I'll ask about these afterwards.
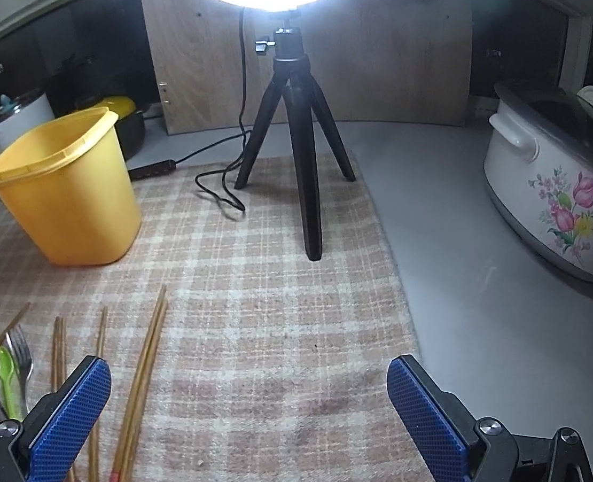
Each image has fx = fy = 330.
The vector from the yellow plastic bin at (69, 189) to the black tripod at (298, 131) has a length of 20.6 cm.
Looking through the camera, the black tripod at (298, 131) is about 27.3 cm away.
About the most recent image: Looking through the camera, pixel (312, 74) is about 48.8 cm away.
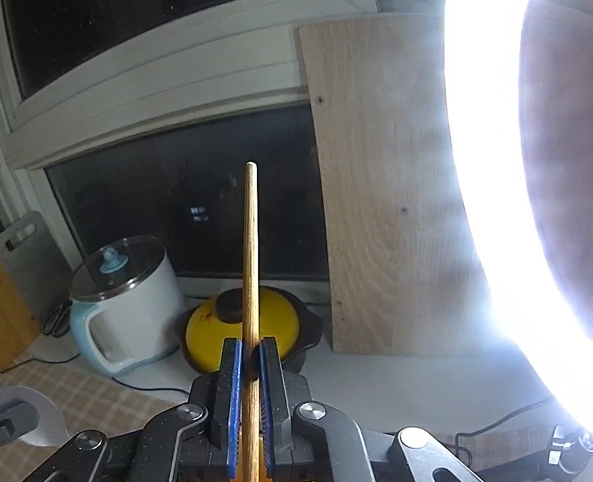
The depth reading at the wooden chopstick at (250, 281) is 12.8 cm.
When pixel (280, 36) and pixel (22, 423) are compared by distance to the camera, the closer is pixel (22, 423).
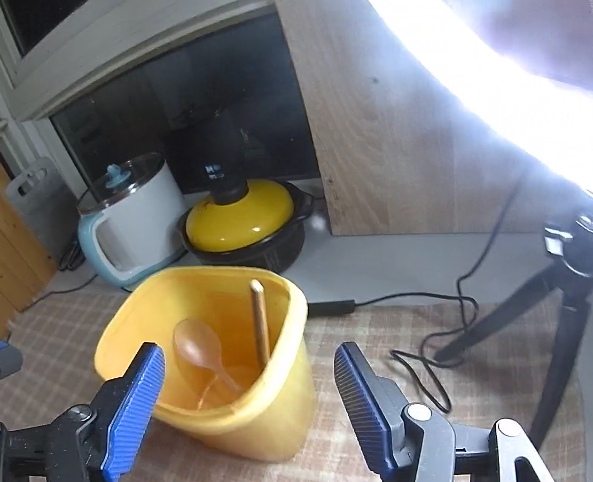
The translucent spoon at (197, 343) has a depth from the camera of 27.1 cm.
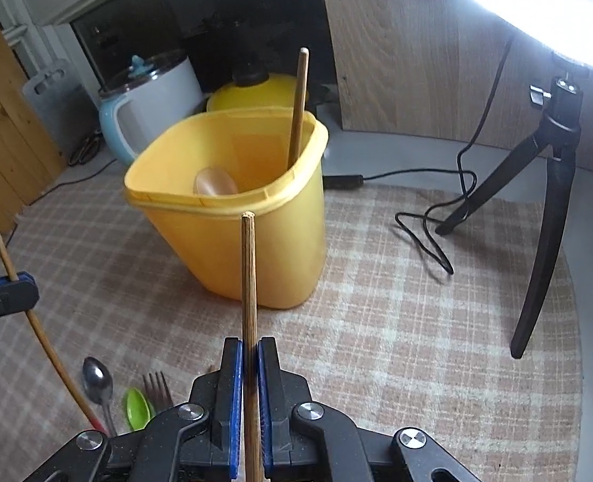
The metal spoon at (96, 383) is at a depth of 24.8 cm.
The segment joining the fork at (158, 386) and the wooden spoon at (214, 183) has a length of 19.6 cm.
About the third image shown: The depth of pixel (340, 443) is 24.2 cm.
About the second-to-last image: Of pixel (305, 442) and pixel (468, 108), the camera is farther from pixel (305, 442).
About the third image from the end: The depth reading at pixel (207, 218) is 54.1 cm.
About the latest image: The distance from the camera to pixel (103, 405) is 24.0 cm.
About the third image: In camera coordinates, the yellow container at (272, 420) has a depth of 18.0 cm.
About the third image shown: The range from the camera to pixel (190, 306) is 26.6 cm.
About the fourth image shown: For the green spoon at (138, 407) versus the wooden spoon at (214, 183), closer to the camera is the green spoon.
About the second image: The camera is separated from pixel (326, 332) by 48.0 cm.
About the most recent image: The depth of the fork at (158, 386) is 24.9 cm.
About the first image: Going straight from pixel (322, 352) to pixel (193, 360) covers 10.1 cm.
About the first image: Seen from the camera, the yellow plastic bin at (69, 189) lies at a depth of 23.3 cm.
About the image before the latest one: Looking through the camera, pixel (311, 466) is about 23.1 cm away.
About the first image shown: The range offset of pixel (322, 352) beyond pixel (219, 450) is 5.7 cm.
